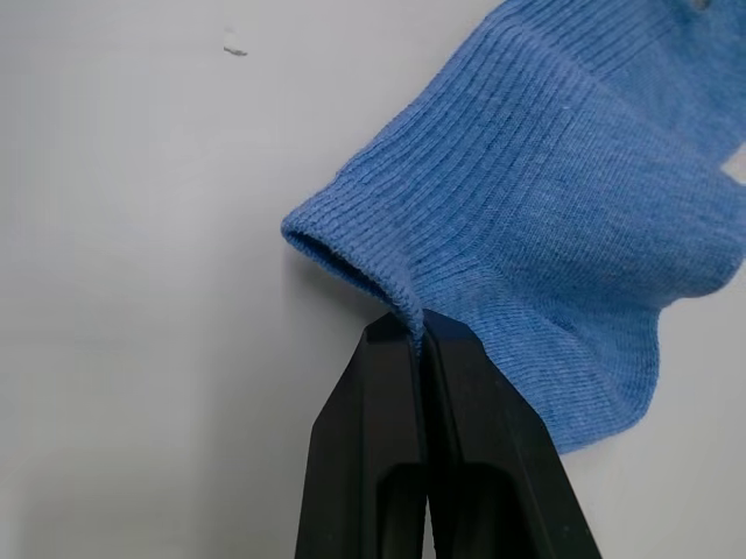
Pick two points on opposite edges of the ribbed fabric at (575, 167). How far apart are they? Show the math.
Real size ≈ 7.8 cm
Opposite edges: (445, 67), (725, 282)
Size in the image = √((725 - 445)² + (282 - 67)²) = 353 px
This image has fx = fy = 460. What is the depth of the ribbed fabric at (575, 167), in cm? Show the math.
Depth = focal length × real size / size in the image = 460 × 7.8 / 353 = 10.2 cm
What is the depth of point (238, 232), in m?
0.093
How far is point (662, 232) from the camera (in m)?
0.098
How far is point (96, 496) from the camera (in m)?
0.081
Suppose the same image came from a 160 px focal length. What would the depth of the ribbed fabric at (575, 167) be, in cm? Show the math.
Depth = focal length × real size / size in the image = 160 × 7.8 / 353 = 3.5 cm
